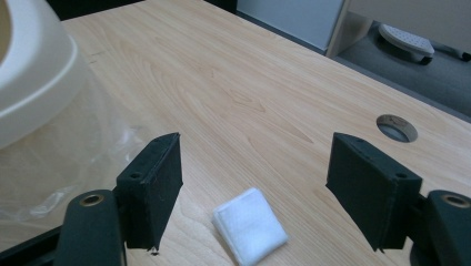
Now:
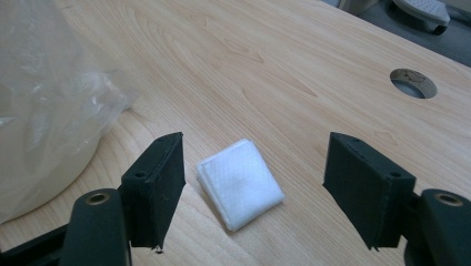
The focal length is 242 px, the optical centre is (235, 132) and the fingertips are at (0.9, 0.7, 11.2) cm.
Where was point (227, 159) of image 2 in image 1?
[238, 206]
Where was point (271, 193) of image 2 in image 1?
[277, 235]
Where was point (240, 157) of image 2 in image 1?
[249, 204]
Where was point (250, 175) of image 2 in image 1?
[258, 220]
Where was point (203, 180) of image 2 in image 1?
[219, 225]
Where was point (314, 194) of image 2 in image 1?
[314, 234]
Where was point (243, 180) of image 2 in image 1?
[253, 224]
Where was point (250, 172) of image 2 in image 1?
[258, 217]
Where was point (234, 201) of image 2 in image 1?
[246, 243]
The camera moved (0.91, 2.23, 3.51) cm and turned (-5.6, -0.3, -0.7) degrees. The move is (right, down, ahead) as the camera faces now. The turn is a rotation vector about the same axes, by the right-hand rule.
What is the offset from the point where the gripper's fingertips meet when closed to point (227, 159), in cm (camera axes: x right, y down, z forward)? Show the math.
Match in image 1: (238, 206)
Lens distortion: small
Without the rotation = (238, 206) rotated by (5.6, 0.3, 0.7) degrees = (238, 181)
Parallax in y = 181 − 159 = 22 px
Pixels from centre = 181 − 132 = 49 px
Depth = (focal length × move down − pixels from centre × move ahead) ÷ parallax = (242 × 2.23 − 49 × 3.51) ÷ 22 = (539.66 − 171.99) ÷ 22 = 367.67 ÷ 22 = 16.7 cm
Right of the camera = (x − centre x) × depth ÷ focal length = (227 − 235) × 16.7 ÷ 242 = -0.6 cm
Down from the camera = (y − centre y) × depth ÷ focal length = (159 − 132) × 16.7 ÷ 242 = 1.9 cm
Offset = (right, down, depth) − fingertips = (-0.6, 1.9, 16.7) − (0.9, 0.7, 11.2) = (-1.5, 1.2, 5.5) cm
Between the fingers? no
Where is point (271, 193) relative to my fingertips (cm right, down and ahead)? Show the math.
Match in image 1: (277, 235)
Lens distortion: small
Without the rotation = (277, 235) rotated by (5.6, 0.3, 0.7) degrees = (276, 209)
Parallax in y = 209 − 193 = 16 px
Pixels from centre = 209 − 132 = 77 px
Depth = (focal length × move down − pixels from centre × move ahead) ÷ parallax = (242 × 2.23 − 77 × 3.51) ÷ 16 = (539.66 − 270.27) ÷ 16 = 269.39 ÷ 16 = 16.8 cm
Right of the camera = (x − centre x) × depth ÷ focal length = (271 − 235) × 16.8 ÷ 242 = 2.5 cm
Down from the camera = (y − centre y) × depth ÷ focal length = (193 − 132) × 16.8 ÷ 242 = 4.2 cm
Offset = (right, down, depth) − fingertips = (2.5, 4.2, 16.8) − (0.9, 0.7, 11.2) = (1.6, 3.5, 5.6) cm
Between the fingers? no
